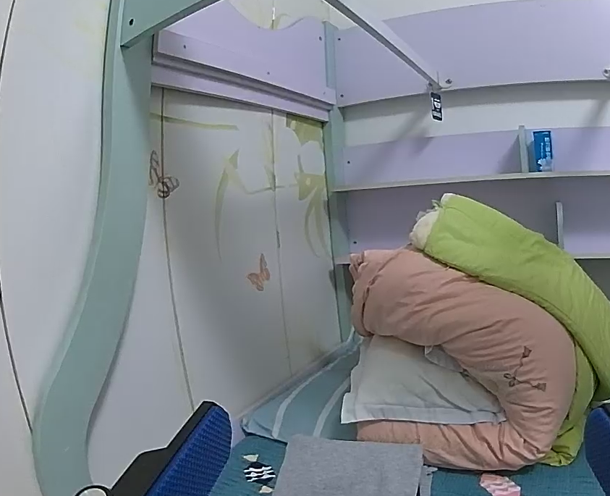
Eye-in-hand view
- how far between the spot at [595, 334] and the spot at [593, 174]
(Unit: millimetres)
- approx. 465 mm
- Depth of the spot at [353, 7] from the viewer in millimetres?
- approx. 725 mm
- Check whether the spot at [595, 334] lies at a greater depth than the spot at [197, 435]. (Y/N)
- Y
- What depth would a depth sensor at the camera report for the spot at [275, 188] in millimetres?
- approx. 1235 mm
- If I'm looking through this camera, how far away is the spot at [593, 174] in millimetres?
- approx. 995 mm
